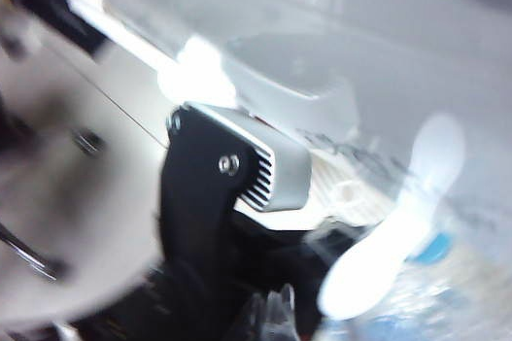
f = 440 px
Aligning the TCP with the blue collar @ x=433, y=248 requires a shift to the right.
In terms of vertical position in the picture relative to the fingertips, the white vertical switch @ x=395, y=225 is further up.
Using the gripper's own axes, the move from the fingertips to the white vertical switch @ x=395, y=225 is 4 centimeters right, 3 centimeters down and 6 centimeters forward.
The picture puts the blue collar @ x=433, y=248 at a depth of 17 centimeters.
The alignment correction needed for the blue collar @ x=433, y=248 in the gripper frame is 6 centimeters right and 4 centimeters down.
